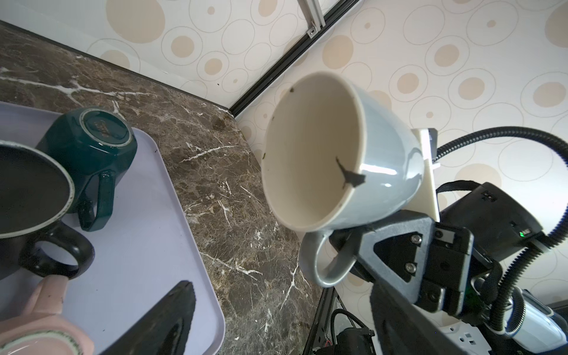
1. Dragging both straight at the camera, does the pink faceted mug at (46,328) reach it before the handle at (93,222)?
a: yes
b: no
a
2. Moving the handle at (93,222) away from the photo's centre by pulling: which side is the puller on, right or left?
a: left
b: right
a
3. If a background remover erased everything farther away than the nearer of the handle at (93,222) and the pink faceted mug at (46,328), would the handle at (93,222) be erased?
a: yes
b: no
a
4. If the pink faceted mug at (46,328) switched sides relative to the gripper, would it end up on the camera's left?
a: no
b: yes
a
